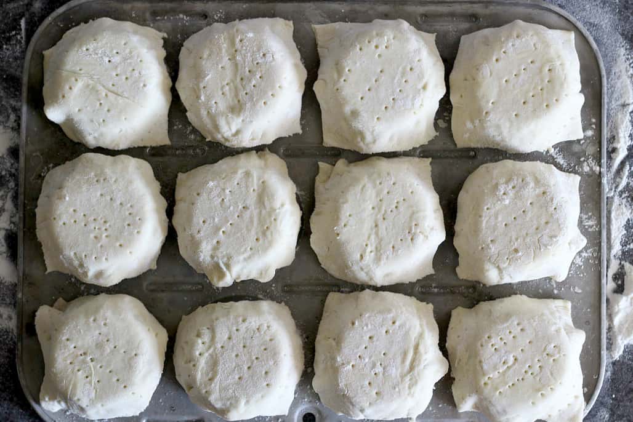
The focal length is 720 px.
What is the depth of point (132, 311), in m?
0.441
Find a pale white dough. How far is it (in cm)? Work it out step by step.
Pixel: (237, 218)
Endpoints: (210, 283), (266, 151)
Apparent size = √((266 − 210)² + (283 − 151)²) = 143 px
True size ≈ 8.7 cm
Depth = focal length × true size ÷ apparent size = 720 × 8.7 ÷ 143 = 43.8 cm
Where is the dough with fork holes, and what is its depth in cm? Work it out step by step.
Pixel: (101, 219)
Endpoints: (44, 257), (157, 181)
Apparent size = √((157 − 44)² + (257 − 181)²) = 136 px
True size ≈ 8.2 cm
Depth = focal length × true size ÷ apparent size = 720 × 8.2 ÷ 136 = 43.4 cm
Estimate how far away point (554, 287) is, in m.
0.458
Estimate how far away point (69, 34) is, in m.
0.449
